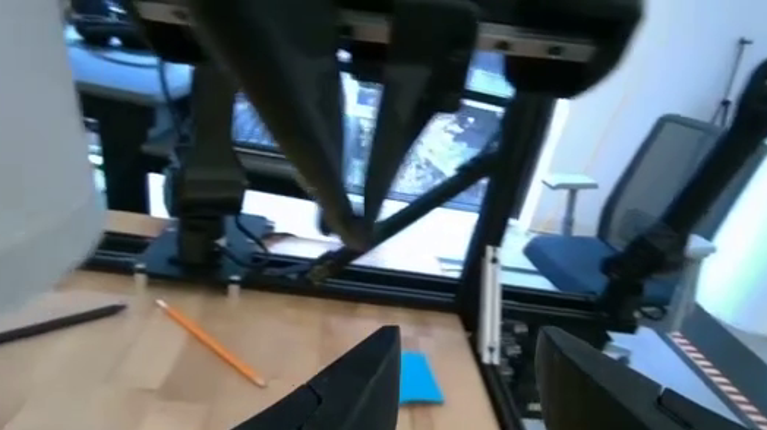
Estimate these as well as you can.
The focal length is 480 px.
Input: Give the along-axis distance from the fingertip plane to the orange pencil at (226, 356). Give it in m. Number only.
Output: 0.332
Input: Is the tool tip left of the orange pencil at (226, 356)?
Output: no
Input: To get the orange pencil at (226, 356) straight ahead of the gripper, up or down in its camera view?
Output: down
